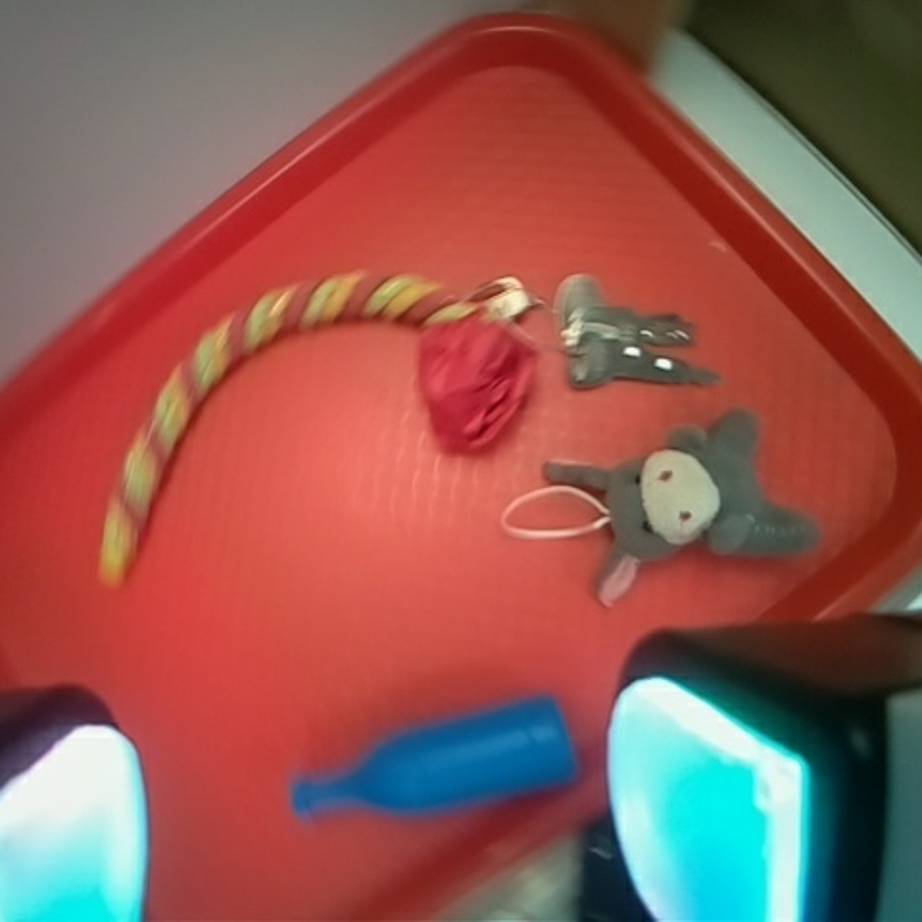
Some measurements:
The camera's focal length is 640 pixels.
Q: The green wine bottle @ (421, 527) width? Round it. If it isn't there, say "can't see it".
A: can't see it
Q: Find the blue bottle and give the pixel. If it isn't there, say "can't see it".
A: (442, 761)
